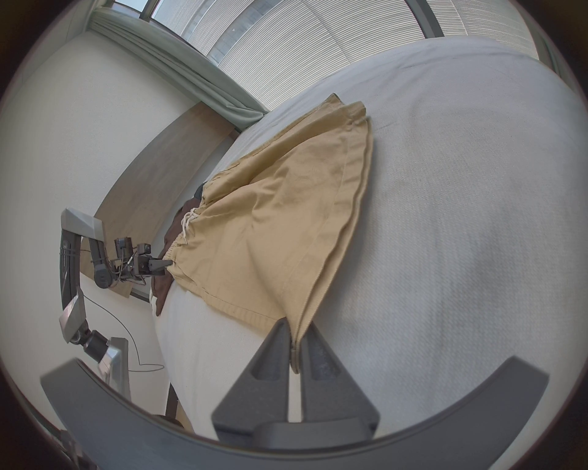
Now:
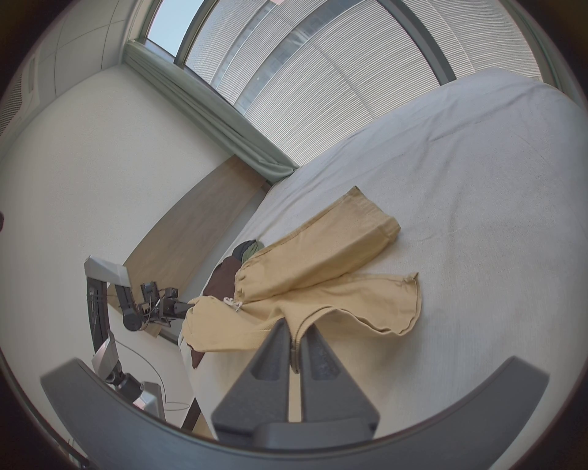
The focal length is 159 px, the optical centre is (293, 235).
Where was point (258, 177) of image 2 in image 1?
[225, 124]
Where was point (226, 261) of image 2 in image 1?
[187, 204]
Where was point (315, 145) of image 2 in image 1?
[288, 89]
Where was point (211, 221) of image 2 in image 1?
[175, 171]
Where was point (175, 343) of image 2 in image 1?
[147, 301]
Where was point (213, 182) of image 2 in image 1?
[177, 130]
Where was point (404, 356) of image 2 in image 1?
[362, 238]
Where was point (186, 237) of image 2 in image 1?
[150, 189]
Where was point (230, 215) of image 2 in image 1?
[195, 163]
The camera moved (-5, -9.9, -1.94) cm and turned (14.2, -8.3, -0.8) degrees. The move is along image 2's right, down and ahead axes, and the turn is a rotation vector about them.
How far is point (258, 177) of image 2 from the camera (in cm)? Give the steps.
Match in image 1: (225, 124)
Lens distortion: too large to triangulate
Estimated depth ≈ 142.1 cm
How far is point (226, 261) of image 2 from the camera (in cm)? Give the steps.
Match in image 1: (187, 204)
Lens distortion: too large to triangulate
Estimated depth ≈ 65.8 cm
